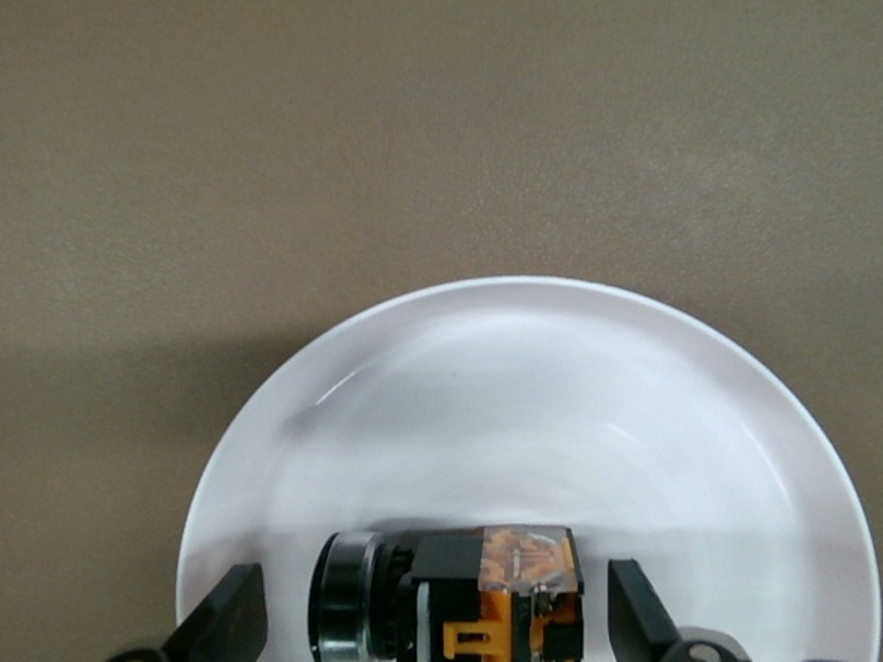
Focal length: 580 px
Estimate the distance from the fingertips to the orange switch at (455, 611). Roughly 1.1 in.
